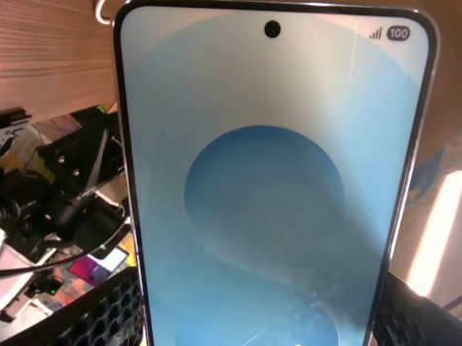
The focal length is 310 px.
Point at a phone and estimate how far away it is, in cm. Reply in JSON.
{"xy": [271, 90], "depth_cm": 7.0}
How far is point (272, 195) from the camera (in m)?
0.08
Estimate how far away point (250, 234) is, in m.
0.08
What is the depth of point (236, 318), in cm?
9.3
